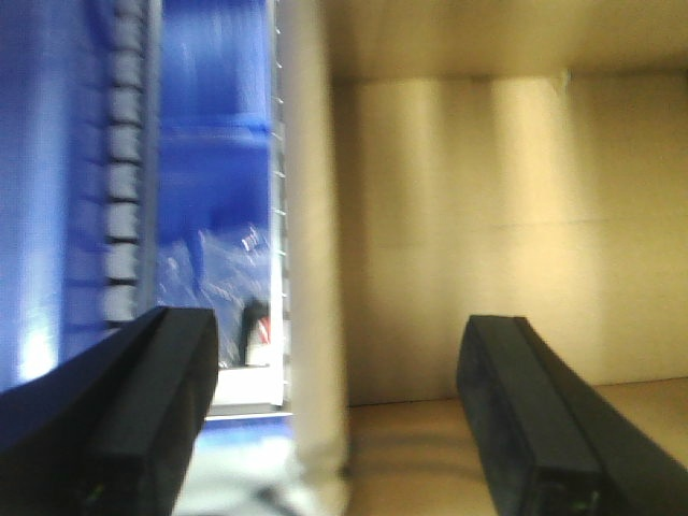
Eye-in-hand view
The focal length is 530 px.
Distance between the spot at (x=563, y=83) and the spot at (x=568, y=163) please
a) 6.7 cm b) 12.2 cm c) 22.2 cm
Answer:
a
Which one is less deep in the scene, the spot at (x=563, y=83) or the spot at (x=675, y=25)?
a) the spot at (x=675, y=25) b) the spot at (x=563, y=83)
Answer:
a
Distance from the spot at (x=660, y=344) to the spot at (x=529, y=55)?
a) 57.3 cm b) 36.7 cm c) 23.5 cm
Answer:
c
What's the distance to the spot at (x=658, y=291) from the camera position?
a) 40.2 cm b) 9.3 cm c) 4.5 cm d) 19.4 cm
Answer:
a
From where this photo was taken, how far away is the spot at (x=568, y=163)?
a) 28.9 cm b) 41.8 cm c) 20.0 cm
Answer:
b
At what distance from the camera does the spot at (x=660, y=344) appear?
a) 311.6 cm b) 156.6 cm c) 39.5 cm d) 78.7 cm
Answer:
c
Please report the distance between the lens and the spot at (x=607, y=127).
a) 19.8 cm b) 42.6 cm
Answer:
b
